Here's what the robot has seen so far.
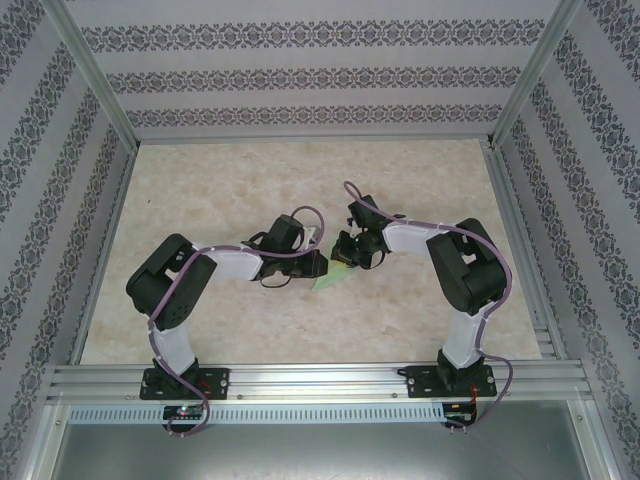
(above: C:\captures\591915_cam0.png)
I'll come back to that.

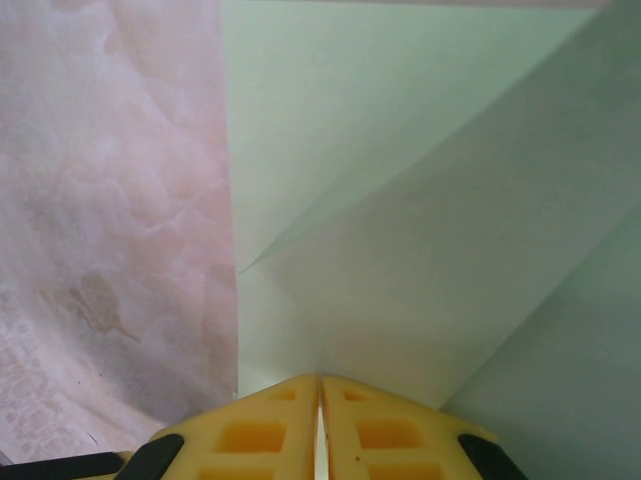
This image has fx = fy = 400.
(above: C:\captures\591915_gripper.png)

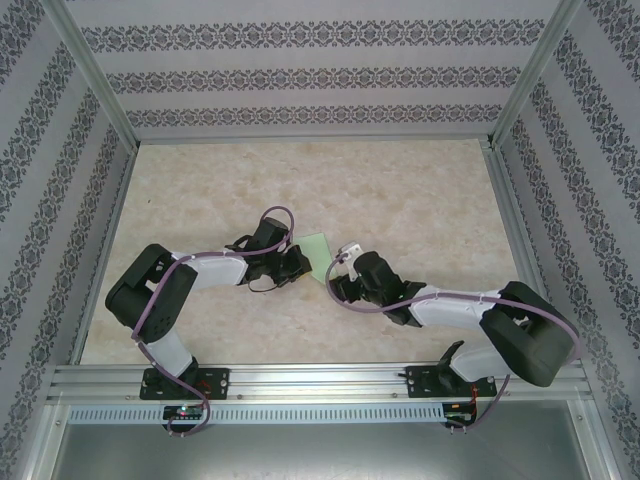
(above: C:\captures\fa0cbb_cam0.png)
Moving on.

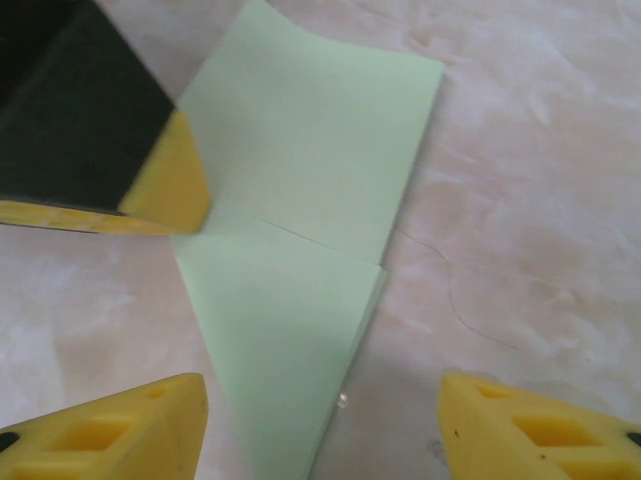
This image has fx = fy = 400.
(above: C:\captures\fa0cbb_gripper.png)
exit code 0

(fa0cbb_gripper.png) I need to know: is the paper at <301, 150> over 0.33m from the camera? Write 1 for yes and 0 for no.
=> 0
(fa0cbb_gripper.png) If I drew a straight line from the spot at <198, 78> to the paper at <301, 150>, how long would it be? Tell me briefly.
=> Estimated: 0.072m.
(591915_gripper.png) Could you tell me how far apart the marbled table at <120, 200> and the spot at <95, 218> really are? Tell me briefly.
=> Somewhere around 0.019m.
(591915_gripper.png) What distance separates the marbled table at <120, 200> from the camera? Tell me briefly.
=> The camera is 0.111m from the marbled table at <120, 200>.
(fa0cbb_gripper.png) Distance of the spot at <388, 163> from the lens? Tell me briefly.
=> That's 0.170m.
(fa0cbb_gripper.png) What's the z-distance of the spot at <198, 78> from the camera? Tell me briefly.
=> It's 0.199m away.
